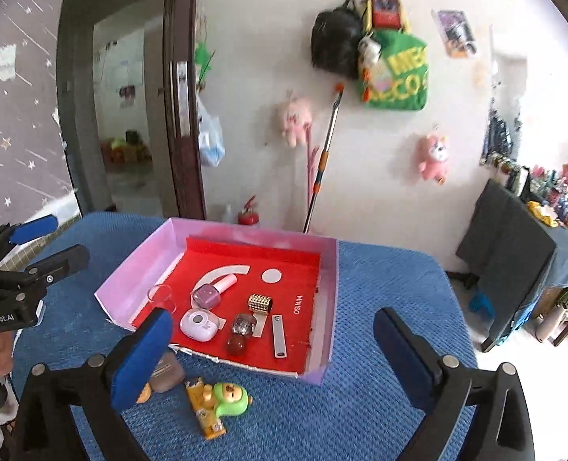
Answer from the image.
### How much farther from the viewer is point (368, 167) than the yellow-green toy near (220, 403), in m?
Around 0.976 m, I think.

### Point (157, 325) is it farther from camera than point (189, 73)? Answer yes or no.
No.

### Find the distance between the yellow-green toy near (220, 403) and point (368, 167). Use m.
Around 1.200 m.

### Tell me how far into the scene point (258, 88) sits, measured from the camera. Use m.
About 1.088 m from the camera.

### What is the depth value of point (109, 84), in m?
That's 3.034 m.

### Point (423, 208) — depth, in m?
Looks like 1.198 m.

### What depth would a depth sensor at the camera report for point (410, 235), in m?
1.306 m.

### How far is point (258, 88) located from point (109, 84), in m?
Around 4.154 m.

